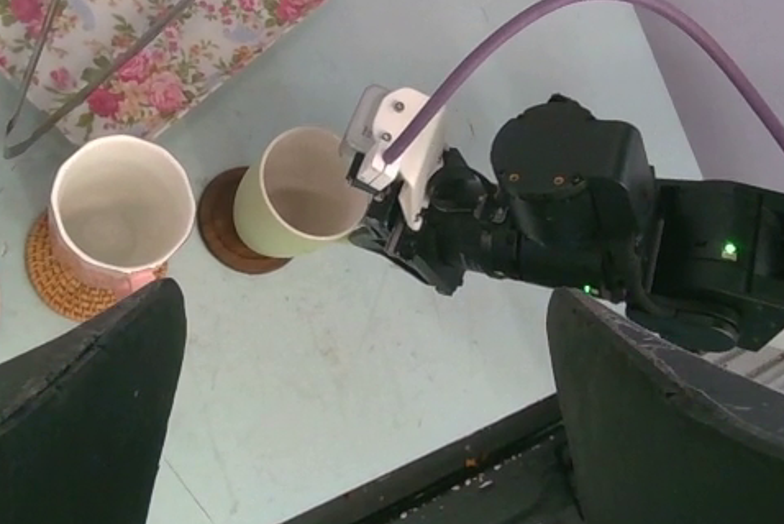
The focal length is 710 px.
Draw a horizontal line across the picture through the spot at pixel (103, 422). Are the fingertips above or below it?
Above
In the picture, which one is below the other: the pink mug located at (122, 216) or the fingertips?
The fingertips
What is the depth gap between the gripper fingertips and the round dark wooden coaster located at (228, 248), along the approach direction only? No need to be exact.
Approx. 26 cm
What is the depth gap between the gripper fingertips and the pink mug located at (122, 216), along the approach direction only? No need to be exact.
Approx. 25 cm
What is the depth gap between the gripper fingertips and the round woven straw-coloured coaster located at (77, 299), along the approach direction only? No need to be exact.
Approx. 19 cm
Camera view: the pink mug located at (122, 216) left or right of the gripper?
Left
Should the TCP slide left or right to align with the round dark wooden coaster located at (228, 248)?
Left
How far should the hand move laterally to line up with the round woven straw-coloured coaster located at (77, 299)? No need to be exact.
Left 21 cm
